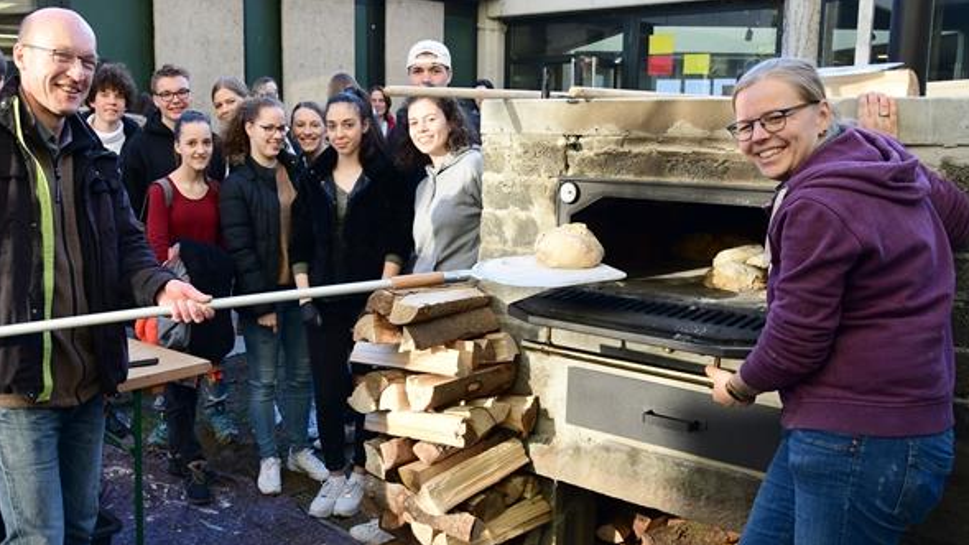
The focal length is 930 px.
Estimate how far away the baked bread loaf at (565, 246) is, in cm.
325.8
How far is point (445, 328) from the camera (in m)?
3.49
